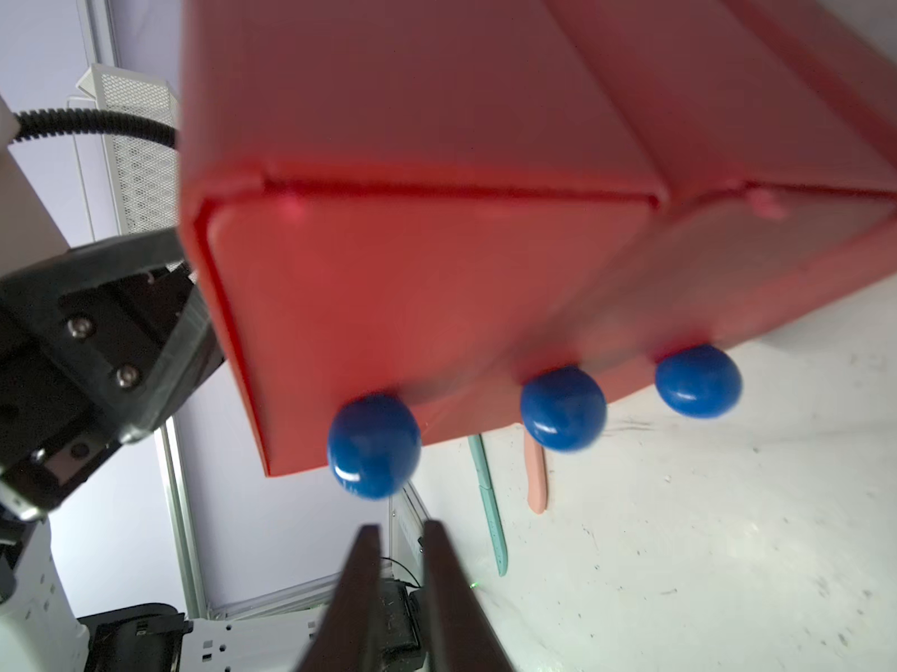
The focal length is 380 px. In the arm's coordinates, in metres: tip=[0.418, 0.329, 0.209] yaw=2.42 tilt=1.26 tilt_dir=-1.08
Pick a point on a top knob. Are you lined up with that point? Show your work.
Top knob: at (374, 445)
Where the gripper would land, going straight down: (835, 445)
Offset right in the image ≈ -0.020 m
Offset up in the image ≈ 0.015 m
Image right, in the arm's axes = (cos(yaw), sin(yaw)) = (cos(2.42), sin(2.42)) = (-0.751, 0.661)
Image up, in the arm's axes = (-sin(yaw), cos(yaw)) = (-0.661, -0.751)
Move = offset right × image right + offset up × image up = -0.020 × (-0.751, 0.661) + 0.015 × (-0.661, -0.751) = (0.005, -0.024) m
Goal = tip + move = (0.418, 0.329) + (0.005, -0.024) = (0.423, 0.305) m
Length of the move = √(0.005² + (-0.024)²) = 0.025 m
Lined up (within 0.02 m)? 0.025 ≥ 0.02, so no
